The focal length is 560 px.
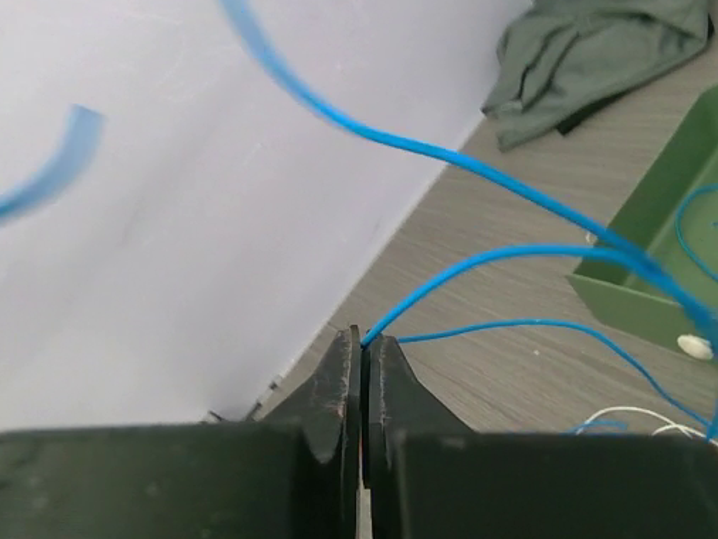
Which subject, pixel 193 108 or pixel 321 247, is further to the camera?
pixel 321 247

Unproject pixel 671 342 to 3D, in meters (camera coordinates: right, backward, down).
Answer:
(0.210, -0.362, 0.049)

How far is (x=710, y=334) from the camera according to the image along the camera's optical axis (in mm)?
317

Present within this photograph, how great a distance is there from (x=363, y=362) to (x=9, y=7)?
1.789 ft

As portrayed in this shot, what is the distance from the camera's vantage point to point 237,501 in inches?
1.25

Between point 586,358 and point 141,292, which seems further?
point 141,292

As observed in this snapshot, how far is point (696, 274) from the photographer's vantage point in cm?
39.3

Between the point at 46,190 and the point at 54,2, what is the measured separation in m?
0.171

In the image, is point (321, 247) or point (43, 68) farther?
point (321, 247)

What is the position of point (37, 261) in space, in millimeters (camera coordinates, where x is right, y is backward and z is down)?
(-318, -560, -8)

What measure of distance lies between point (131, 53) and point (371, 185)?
1.014 feet

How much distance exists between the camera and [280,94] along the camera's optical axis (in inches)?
24.98

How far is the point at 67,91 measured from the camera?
0.535m

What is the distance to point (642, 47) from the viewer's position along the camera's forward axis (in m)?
0.541

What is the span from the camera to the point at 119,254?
23.44 inches

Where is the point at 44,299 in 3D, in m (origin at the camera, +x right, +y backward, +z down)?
(-0.319, -0.572, 0.031)

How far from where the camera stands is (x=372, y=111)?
69.5 centimetres

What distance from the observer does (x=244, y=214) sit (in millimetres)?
650

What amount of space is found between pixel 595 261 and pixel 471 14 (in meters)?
0.466

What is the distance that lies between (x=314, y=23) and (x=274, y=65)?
68 mm

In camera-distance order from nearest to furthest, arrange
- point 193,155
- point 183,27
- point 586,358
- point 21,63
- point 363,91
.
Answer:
1. point 586,358
2. point 21,63
3. point 183,27
4. point 193,155
5. point 363,91

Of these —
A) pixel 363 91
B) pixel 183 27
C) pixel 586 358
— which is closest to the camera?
pixel 586 358

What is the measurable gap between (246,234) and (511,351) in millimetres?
343
